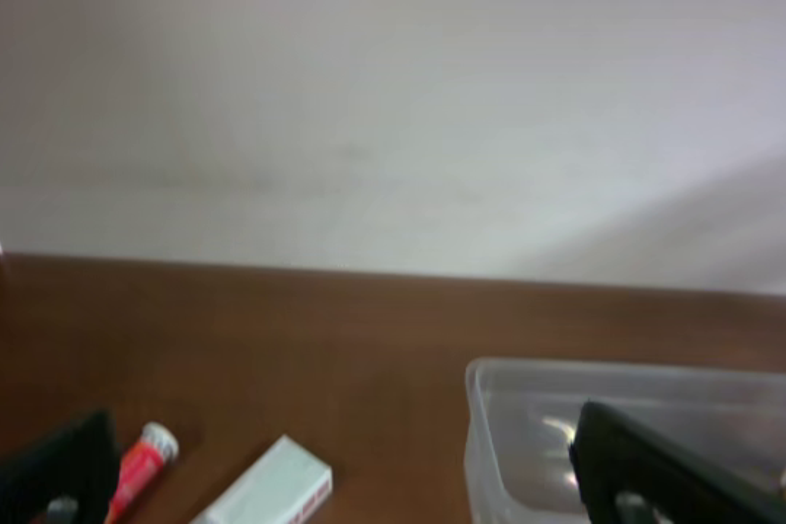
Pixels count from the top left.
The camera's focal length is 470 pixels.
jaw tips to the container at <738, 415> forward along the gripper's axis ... 8 inches
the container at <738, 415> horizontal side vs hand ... Right
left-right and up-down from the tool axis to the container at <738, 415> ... Right: 12 inches / down: 8 inches
